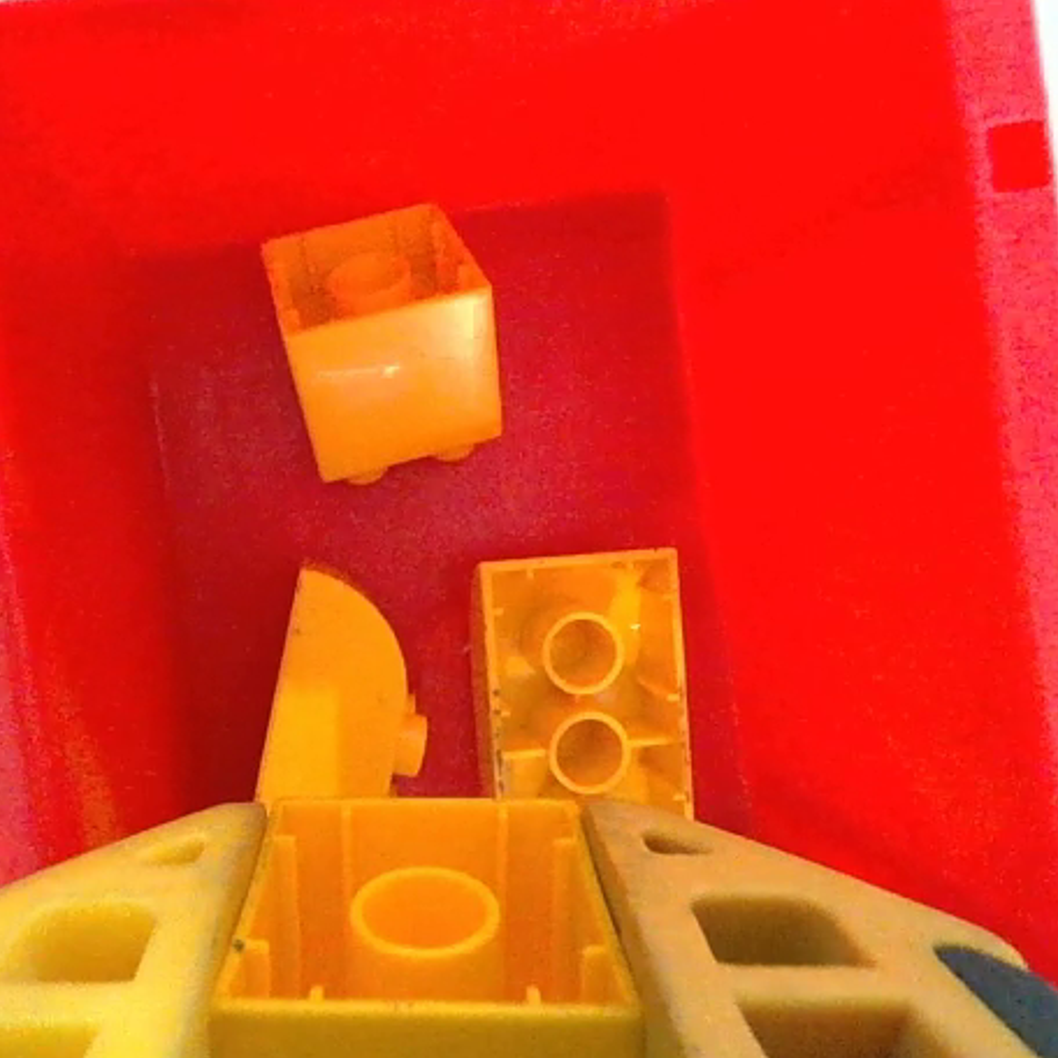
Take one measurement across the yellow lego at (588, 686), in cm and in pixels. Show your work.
Physical size ≈ 3.3 cm
Endpoints: (477, 694), (683, 681)
Apparent size = sqrt((683 - 477)^2 + (694 - 681)^2) = 206 px
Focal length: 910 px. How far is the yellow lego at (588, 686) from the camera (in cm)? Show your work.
Distance = focal length * physical size / apparent size = 910 * 3.3 / 206 = 14.6 cm
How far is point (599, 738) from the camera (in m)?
0.146
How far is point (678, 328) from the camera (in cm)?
16.7
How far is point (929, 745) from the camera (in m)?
0.120
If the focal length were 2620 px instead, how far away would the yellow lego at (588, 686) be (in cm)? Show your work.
Distance = focal length * physical size / apparent size = 2620 * 3.3 / 206 = 42.0 cm
